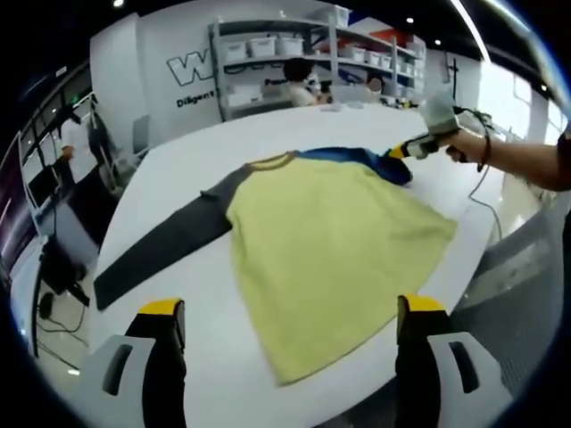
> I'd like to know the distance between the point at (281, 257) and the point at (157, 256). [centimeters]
About 21.3 cm apart.
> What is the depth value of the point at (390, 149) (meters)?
Around 0.359 m.
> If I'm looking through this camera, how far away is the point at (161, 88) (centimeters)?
Somewhere near 159.8 cm.
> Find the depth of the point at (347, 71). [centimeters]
That's 257.6 cm.
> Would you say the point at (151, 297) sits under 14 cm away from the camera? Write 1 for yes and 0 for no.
0
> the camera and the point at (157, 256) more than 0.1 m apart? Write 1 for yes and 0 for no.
1
